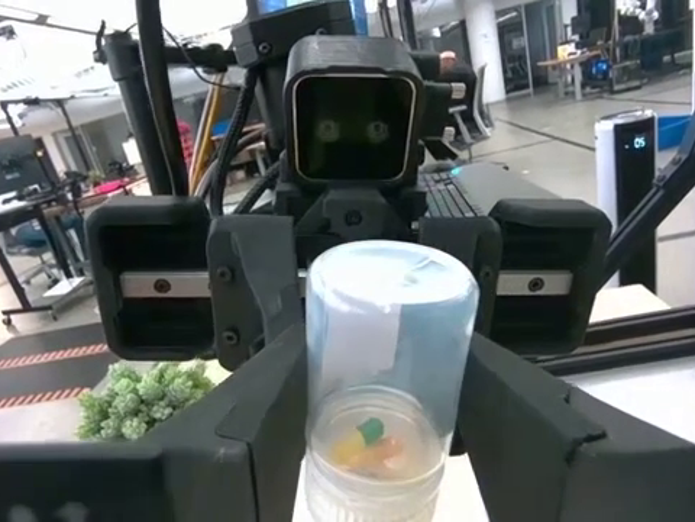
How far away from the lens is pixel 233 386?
0.075 metres

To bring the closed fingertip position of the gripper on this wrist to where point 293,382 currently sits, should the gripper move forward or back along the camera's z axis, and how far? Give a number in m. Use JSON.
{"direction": "back", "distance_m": 0.025}

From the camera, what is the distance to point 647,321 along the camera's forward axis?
543mm

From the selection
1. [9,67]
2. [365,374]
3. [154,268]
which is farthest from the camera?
[9,67]

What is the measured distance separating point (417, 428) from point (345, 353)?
2.2cm

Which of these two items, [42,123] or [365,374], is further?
[42,123]

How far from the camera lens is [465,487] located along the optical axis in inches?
16.32

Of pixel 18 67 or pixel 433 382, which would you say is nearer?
pixel 433 382

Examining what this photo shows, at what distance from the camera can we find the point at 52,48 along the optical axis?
4.034m

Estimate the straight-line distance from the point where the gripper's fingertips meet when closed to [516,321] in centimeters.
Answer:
9.2

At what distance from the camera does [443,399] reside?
3.77 inches

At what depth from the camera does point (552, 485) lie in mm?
66

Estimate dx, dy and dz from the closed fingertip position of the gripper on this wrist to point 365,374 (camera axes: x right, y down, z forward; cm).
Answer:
(-0.5, 0.2, -1.7)

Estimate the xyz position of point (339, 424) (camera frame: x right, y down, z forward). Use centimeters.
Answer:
(-0.2, 3.4, 9.6)

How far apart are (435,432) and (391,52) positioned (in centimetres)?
13.0

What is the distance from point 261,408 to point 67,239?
4.916 m

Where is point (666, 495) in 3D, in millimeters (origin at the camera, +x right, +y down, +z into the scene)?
(31, 23, 46)

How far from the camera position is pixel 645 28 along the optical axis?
15.336 feet

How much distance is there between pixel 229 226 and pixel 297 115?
48mm

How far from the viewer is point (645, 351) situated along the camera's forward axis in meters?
0.505

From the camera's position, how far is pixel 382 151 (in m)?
0.173

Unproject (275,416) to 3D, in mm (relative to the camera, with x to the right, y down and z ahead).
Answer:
(-11, 25, 74)

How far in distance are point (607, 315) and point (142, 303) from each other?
1.939 ft

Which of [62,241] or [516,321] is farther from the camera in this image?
[62,241]

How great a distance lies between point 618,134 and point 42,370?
133.74 inches

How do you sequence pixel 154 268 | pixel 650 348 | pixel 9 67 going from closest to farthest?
pixel 154 268 < pixel 650 348 < pixel 9 67

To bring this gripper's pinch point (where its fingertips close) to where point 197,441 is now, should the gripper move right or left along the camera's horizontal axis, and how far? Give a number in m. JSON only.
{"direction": "left", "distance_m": 0.027}
